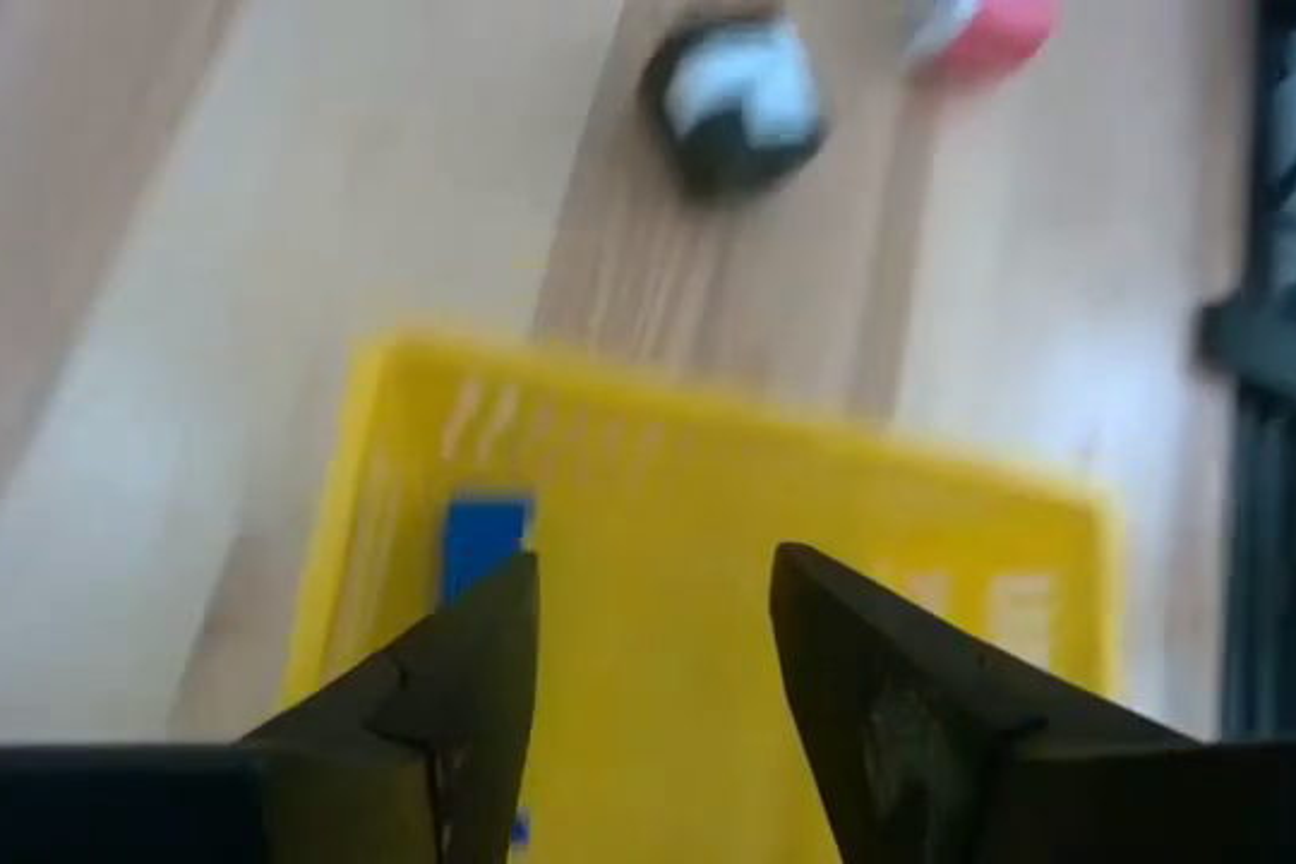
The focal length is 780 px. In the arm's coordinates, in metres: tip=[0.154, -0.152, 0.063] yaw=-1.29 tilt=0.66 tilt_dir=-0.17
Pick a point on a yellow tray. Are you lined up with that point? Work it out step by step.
Yellow tray: pixel (675, 478)
Where the gripper would land, going straight down: (533, 596)
Error right in the picture: about 0.033 m
Error up in the picture: about 0.029 m
Picture right, in the arm's axes = (cos(yaw), sin(yaw)) = (cos(-1.29), sin(-1.29)) = (0.277, -0.961)
Picture up, in the arm's axes = (-sin(yaw), cos(yaw)) = (0.961, 0.277)
Move = error right * picture right + error up * picture up = 0.033 * (0.277, -0.961) + 0.029 * (0.961, 0.277) = (0.037, -0.024) m
Target = tip + move = (0.154, -0.152) + (0.037, -0.024) = (0.191, -0.176) m
Distance to move = sqrt(0.037^2 + (-0.024)^2) = 0.044 m
Lined up (within 0.02 m)? 0.044 >= 0.02, so no
